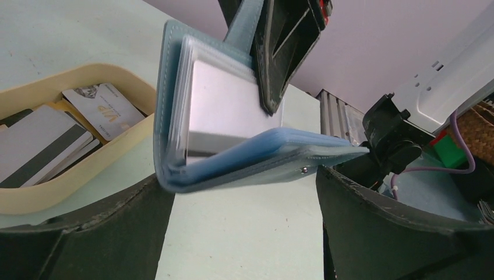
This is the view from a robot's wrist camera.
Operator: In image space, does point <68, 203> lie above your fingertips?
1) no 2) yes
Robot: 1
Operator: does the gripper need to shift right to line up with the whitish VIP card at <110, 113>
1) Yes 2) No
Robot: 2
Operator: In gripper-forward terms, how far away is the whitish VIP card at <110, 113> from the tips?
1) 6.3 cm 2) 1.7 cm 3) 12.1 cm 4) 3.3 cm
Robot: 3
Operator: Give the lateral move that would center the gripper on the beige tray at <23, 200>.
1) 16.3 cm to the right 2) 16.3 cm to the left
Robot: 2
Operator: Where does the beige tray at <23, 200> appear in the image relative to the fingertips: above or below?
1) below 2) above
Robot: 1
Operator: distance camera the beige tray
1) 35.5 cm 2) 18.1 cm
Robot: 2
